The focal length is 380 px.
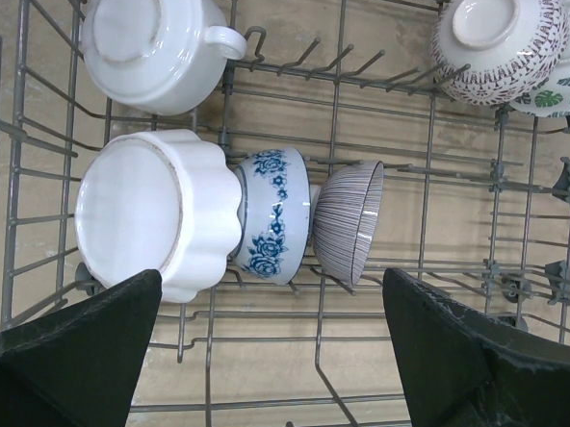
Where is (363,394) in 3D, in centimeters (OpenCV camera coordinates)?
(9.0, 20.8, 42.5)

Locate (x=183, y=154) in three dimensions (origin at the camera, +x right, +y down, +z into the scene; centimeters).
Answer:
(-7.0, -4.1, 25.8)

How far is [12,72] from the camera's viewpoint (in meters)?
0.347

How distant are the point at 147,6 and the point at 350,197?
0.642ft

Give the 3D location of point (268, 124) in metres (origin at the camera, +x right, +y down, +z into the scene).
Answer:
(-0.018, -0.094, 0.397)

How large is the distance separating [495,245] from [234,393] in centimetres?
35.5

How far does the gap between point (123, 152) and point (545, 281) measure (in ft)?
1.615

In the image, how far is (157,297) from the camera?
146mm

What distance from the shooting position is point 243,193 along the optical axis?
0.905 ft

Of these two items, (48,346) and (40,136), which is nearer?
(48,346)

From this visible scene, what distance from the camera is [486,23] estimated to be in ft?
0.972

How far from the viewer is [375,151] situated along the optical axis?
0.421 m

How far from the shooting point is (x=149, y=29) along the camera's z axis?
25.5 cm

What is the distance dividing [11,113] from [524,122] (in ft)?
1.860

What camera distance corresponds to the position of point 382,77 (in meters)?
0.422

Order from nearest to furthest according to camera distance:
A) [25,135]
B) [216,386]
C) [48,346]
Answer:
[48,346]
[25,135]
[216,386]

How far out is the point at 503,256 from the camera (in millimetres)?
460

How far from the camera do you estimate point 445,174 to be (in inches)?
17.16

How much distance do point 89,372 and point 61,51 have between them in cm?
36.3

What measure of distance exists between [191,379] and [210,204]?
0.225 meters

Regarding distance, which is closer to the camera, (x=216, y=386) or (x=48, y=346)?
(x=48, y=346)

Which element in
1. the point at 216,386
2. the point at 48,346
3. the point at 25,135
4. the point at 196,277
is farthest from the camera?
the point at 216,386

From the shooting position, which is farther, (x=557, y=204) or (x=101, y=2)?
(x=557, y=204)
